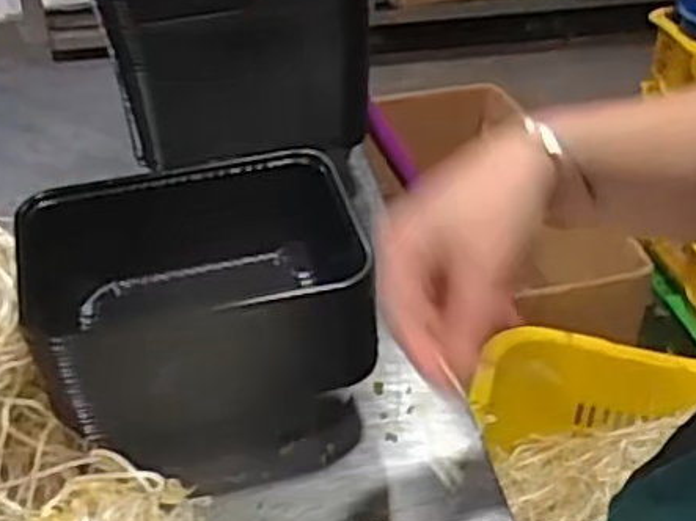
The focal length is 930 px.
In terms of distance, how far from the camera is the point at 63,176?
0.83 m

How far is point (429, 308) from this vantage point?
1.299ft

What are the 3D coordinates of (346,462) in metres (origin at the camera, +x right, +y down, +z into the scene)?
(-0.001, 0.122, 0.564)

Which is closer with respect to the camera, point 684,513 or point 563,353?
point 684,513

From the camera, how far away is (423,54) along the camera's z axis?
2854mm

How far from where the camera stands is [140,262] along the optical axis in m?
0.57

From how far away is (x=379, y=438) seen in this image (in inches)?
22.71

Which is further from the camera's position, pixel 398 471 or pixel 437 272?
pixel 398 471

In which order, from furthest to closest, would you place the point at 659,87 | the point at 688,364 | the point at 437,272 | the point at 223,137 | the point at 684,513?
the point at 659,87 > the point at 688,364 > the point at 223,137 > the point at 437,272 > the point at 684,513

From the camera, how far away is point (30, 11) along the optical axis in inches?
106.15

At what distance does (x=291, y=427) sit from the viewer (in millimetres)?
570

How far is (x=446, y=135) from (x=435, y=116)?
0.04 m

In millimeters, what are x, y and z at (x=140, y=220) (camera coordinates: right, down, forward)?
(-122, -24, 553)

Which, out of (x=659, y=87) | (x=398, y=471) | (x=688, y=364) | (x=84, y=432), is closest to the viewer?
(x=84, y=432)

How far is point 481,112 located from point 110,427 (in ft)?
3.73

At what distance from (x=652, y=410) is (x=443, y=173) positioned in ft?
2.17

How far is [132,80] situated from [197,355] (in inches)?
9.97

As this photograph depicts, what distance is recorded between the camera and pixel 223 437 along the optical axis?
1.804 feet

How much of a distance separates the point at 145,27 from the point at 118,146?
0.24 m

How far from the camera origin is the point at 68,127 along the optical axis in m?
0.87

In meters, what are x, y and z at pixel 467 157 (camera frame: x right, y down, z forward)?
(0.053, -0.045, 0.410)

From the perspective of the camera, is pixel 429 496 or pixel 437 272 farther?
pixel 429 496

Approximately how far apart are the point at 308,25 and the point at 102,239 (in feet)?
0.69
